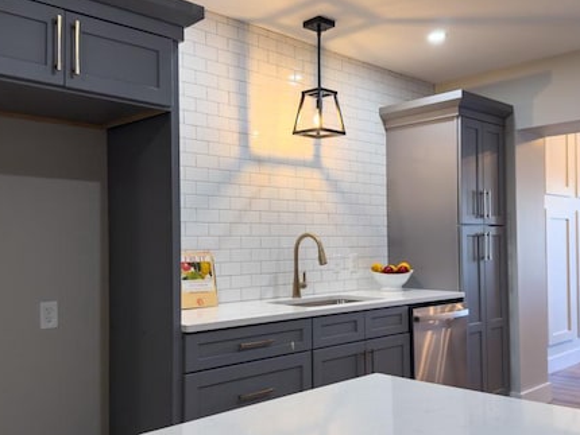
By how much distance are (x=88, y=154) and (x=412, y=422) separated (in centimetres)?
225

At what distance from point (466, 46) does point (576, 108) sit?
0.89m

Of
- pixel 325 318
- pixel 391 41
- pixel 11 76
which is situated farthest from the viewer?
pixel 391 41

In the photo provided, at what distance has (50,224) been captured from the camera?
2782 mm

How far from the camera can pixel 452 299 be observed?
3.82 m

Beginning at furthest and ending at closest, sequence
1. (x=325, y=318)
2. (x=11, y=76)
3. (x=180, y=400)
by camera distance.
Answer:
(x=325, y=318)
(x=180, y=400)
(x=11, y=76)

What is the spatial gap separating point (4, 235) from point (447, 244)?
8.87 feet

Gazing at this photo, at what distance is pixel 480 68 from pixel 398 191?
1.13 m

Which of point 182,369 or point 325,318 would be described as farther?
point 325,318

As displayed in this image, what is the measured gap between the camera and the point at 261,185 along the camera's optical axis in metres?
3.60

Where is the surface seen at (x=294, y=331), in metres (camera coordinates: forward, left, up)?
(2.88, -0.02, -0.55)

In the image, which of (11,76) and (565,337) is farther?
(565,337)

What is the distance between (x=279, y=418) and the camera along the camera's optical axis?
3.94 feet

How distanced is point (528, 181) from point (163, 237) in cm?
306

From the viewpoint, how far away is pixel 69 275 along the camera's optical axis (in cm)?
284

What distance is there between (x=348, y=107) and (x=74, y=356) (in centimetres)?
242

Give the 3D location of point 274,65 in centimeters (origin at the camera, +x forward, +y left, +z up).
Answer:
(372, 9, 93)

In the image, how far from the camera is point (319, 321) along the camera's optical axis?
2.99 metres

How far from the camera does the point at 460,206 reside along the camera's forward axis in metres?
4.00

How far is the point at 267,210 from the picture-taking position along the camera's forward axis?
11.9ft

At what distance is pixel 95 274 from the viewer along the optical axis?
2925mm

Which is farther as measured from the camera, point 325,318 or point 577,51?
point 577,51

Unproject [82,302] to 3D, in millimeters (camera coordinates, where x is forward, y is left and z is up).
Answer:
(2880, 983, -405)
